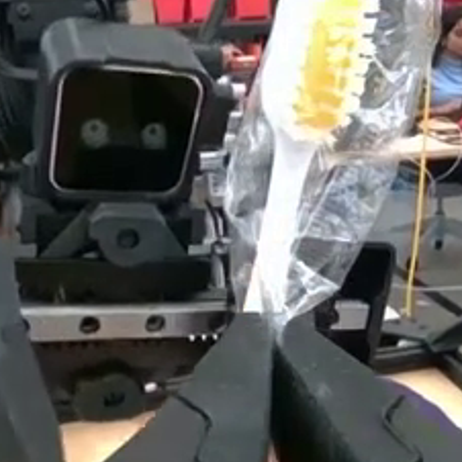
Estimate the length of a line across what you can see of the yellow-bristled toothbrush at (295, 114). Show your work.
Actual span ≈ 1.2 cm
Opposite edges: (261, 105), (342, 127)
Span in the image = sqrt((342 - 261)^2 + (127 - 105)^2) = 84 px
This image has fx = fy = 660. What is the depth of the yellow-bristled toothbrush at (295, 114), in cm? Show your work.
Distance = focal length * actual span / span in the image = 660 * 1.2 / 84 = 9.4 cm
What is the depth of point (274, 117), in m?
0.097
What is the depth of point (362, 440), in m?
0.064
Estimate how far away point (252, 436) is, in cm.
6.5
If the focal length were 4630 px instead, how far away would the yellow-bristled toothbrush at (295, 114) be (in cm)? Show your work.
Distance = focal length * actual span / span in the image = 4630 * 1.2 / 84 = 66.1 cm
